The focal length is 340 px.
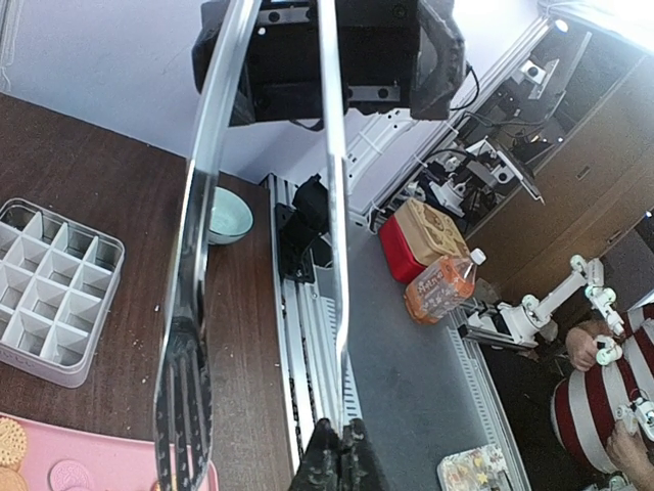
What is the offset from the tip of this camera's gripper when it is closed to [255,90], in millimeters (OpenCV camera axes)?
(-44, -141, 72)

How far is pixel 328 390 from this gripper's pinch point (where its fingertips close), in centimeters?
42.0

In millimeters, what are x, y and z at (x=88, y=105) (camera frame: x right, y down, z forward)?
(-519, -314, 545)

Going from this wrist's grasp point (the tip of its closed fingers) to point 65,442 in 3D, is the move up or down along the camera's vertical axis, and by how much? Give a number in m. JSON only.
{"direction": "down", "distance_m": 0.133}

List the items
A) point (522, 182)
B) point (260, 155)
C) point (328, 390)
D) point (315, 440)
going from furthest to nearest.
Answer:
point (260, 155) > point (522, 182) > point (328, 390) > point (315, 440)

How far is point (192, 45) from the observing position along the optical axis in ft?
1.73

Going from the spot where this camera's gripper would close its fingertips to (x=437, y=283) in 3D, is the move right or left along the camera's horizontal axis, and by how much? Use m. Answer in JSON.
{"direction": "right", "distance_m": 0.207}

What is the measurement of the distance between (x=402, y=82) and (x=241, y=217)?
1.416ft

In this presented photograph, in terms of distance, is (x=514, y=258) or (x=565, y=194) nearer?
(x=565, y=194)

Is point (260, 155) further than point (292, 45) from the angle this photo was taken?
Yes

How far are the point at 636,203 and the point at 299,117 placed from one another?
2.94 meters

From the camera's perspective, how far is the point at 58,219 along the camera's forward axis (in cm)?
33.2

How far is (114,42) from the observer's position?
1.586ft

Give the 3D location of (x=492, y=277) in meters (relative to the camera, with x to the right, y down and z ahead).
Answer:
(1.300, 0.180, 2.675)

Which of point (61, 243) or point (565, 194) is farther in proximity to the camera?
point (565, 194)

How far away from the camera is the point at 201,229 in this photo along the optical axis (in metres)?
0.09

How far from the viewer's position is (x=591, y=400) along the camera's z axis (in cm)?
73.3

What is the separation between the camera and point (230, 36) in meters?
0.09

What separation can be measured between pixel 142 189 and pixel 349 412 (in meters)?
0.50

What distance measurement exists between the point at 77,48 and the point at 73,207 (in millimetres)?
365

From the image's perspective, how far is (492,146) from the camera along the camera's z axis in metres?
0.64

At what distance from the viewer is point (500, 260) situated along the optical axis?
2651 mm

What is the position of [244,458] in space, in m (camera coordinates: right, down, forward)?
(-0.108, 0.238, 0.349)

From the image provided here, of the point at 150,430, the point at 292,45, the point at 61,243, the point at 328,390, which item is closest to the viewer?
the point at 292,45

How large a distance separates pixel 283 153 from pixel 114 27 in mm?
469

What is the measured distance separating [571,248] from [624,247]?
0.74 metres

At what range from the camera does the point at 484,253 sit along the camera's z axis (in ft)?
9.13
